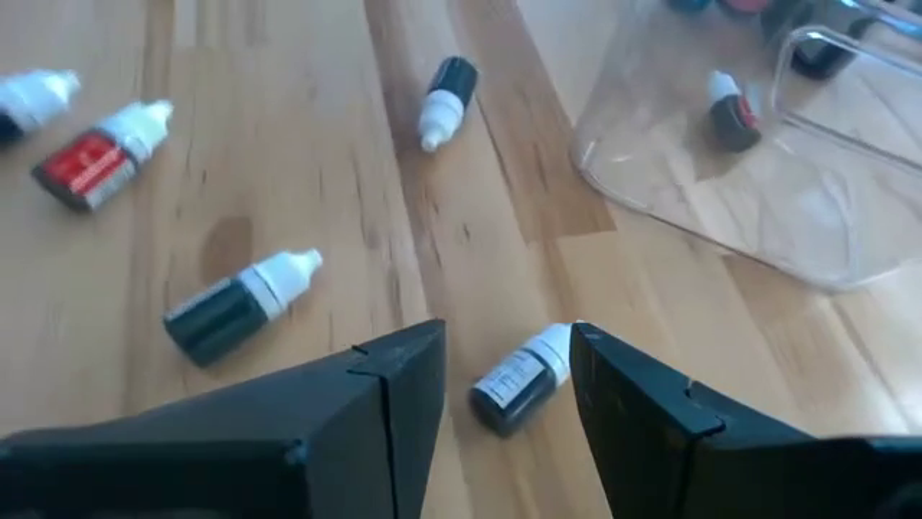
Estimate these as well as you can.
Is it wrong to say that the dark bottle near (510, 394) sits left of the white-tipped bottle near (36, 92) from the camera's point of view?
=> Yes.
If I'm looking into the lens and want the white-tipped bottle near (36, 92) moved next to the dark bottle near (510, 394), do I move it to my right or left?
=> Left.
